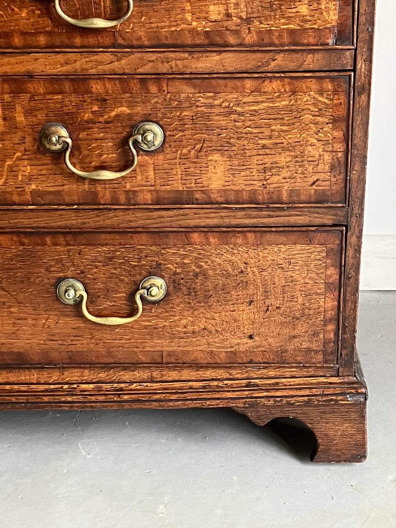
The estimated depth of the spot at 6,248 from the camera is 34.9 inches.
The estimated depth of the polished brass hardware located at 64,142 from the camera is 33.1 inches.
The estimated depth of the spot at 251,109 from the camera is 33.0 inches.
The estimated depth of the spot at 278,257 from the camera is 34.7 inches.
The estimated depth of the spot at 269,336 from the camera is 35.8 inches.
